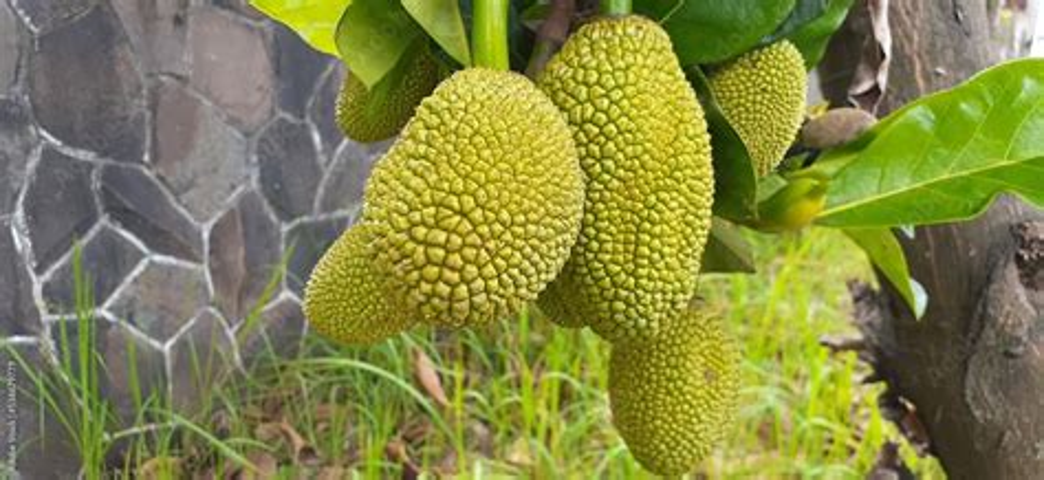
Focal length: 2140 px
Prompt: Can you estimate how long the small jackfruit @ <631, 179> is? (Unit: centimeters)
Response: 22.9 cm

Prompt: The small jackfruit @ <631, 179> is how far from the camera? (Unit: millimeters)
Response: 1517 mm

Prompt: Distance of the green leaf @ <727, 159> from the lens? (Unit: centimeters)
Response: 166.0 cm

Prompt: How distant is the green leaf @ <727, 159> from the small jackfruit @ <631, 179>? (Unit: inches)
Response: 6.6 in

